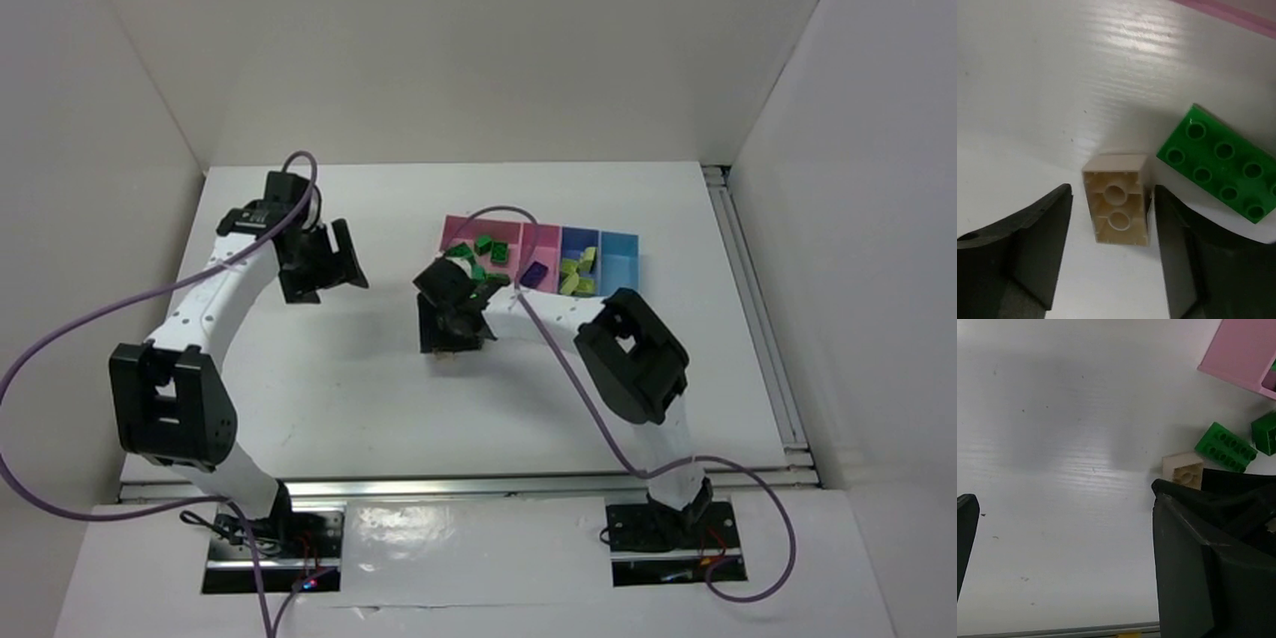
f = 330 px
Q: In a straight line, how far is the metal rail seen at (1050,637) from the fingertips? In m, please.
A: About 0.32 m.
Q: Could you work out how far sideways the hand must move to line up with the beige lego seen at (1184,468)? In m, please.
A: Right: 0.12 m.
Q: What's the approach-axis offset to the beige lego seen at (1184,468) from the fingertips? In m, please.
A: About 0.12 m.
